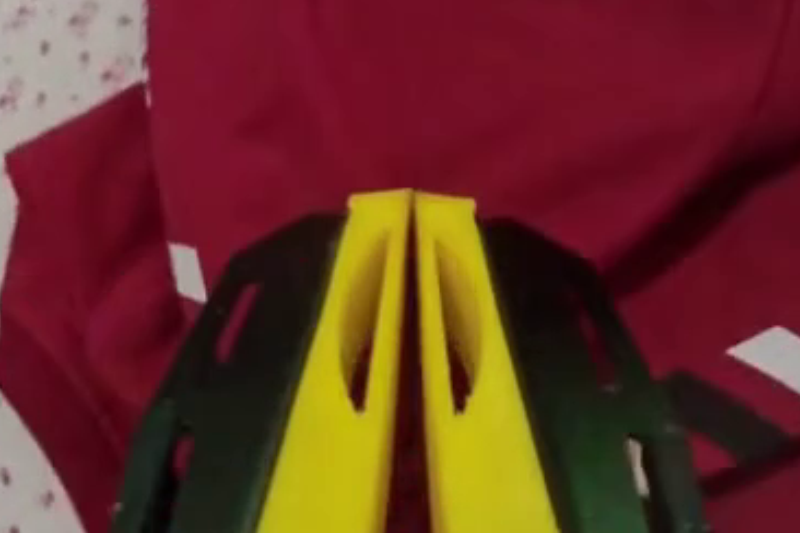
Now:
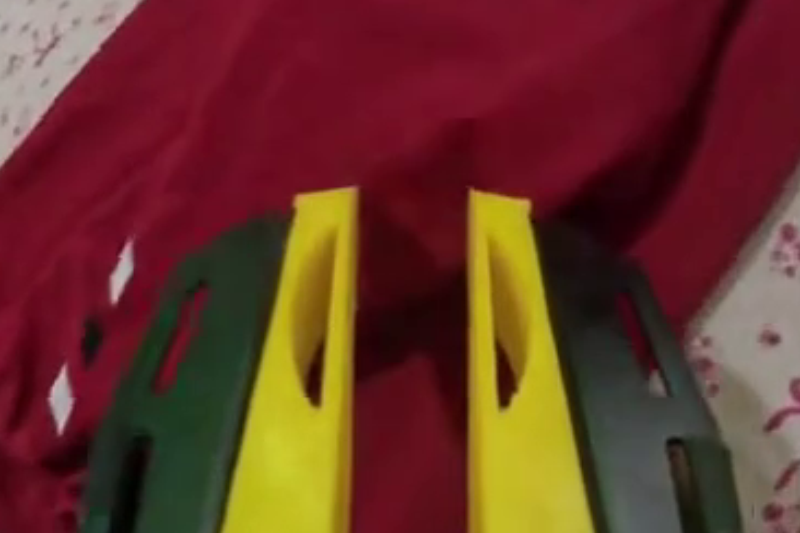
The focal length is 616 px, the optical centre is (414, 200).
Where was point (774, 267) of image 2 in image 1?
out of view
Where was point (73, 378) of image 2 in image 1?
hidden
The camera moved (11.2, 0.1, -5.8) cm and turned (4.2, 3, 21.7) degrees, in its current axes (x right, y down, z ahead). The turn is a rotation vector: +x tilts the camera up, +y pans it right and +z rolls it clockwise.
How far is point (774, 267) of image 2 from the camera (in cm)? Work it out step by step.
In image 1: out of view, so can't triangulate
Depth by eye: about 16.3 cm
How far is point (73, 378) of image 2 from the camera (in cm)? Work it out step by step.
In image 1: hidden, so can't triangulate
Depth by eye: about 20.2 cm
